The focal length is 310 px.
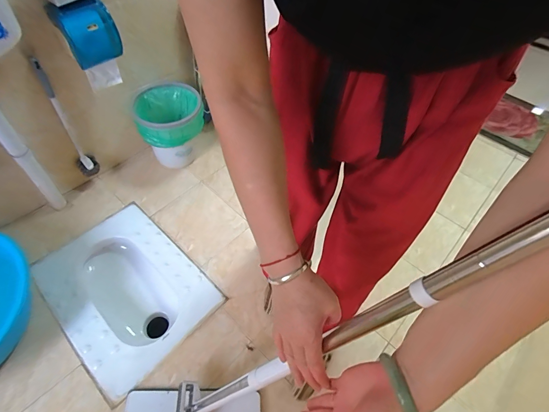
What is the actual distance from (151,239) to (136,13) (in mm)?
761

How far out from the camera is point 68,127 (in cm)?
101.1

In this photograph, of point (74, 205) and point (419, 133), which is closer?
point (419, 133)

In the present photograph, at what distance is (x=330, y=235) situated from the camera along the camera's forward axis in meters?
0.734

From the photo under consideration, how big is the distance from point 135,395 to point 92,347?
0.193 m

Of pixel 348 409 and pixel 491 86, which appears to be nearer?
pixel 348 409

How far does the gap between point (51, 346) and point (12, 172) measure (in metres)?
0.607

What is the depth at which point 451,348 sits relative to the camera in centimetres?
27.0

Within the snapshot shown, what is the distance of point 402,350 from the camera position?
30.6cm

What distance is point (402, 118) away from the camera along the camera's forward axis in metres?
0.448

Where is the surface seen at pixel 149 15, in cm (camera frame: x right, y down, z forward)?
(-43.3, -65.6, 104.0)

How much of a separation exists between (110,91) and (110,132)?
0.535 feet

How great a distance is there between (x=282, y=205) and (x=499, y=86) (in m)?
0.317

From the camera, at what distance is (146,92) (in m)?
1.156

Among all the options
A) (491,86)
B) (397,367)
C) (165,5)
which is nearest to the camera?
(397,367)

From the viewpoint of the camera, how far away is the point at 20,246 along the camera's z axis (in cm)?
97.1

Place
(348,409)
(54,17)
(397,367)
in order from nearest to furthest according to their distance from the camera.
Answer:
(397,367) → (348,409) → (54,17)

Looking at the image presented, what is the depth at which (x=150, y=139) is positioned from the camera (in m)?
1.131

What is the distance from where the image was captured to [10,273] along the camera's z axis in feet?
3.003

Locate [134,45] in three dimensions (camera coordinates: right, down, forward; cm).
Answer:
(-47.8, -54.4, 102.1)

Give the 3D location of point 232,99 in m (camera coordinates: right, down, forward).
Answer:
(-0.045, -0.109, 0.316)

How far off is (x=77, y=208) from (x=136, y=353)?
1.996 ft

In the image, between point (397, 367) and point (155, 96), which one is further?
point (155, 96)
